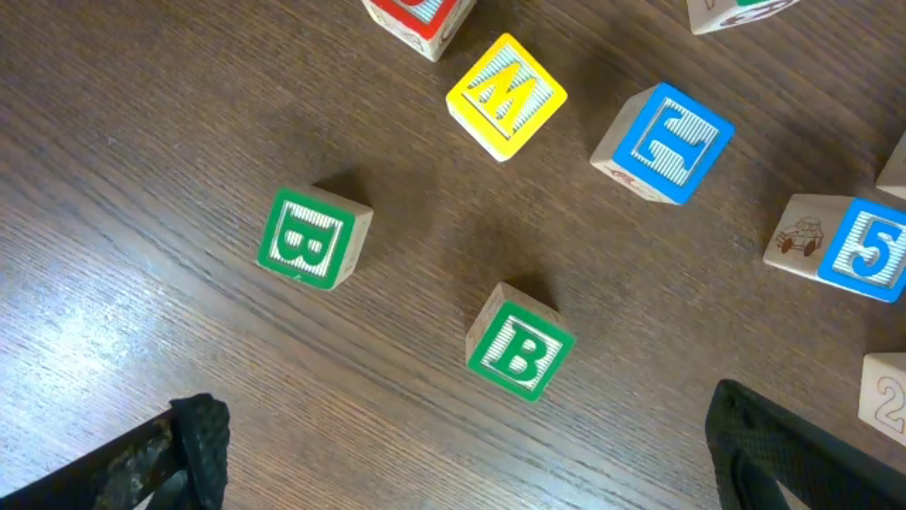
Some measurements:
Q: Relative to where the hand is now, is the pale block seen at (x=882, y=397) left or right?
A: Pretty sure it's right.
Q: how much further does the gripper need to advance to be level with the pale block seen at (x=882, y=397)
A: That'd be 0.071 meters.
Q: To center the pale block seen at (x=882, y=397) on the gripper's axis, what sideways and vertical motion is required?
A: It's 0.176 meters right and 0.061 meters down in the gripper's frame.
